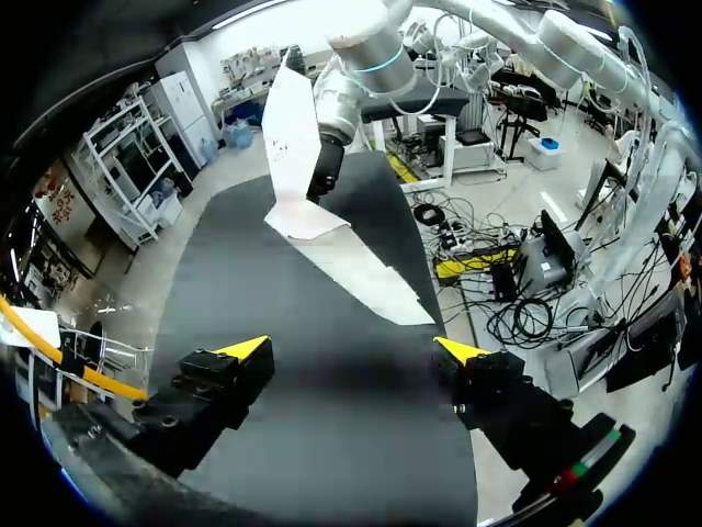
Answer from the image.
- Okay, the spot at (230, 233) versus the spot at (292, 438): which one's closer to the camera?
- The spot at (292, 438)
- Would you say the spot at (203, 126) sits under 700 centimeters away from the camera?
- Yep
- Give me the range from the camera to the spot at (449, 96). In cm, please.
- 104.8 centimeters
- what depth is the spot at (371, 395) at
In cm, please.
- 29.6 centimeters
- Relative to the camera, is the spot at (461, 120) nearer than the spot at (511, 286)?
- Nope
- The spot at (292, 438) is how far from the spot at (371, 395), in cm?
- 14.5 centimeters
